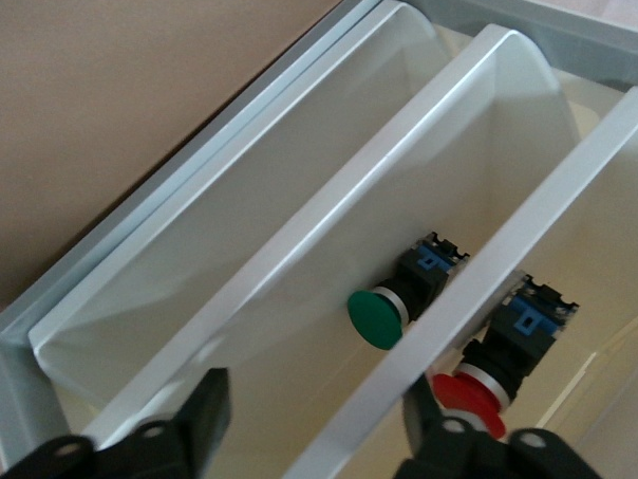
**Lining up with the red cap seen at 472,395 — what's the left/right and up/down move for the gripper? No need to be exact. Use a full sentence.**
Centering the claw on the red cap seen at 472,395 means moving it 7 cm right and 2 cm down.

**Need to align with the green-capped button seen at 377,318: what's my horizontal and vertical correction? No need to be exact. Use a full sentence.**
In the plane normal to the approach direction, the tool must move to align with the green-capped button seen at 377,318 by 3 cm right and 1 cm up.

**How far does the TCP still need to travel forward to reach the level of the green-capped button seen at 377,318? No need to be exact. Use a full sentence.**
The along-axis distance from the fingertips to the green-capped button seen at 377,318 works out to 6 cm.

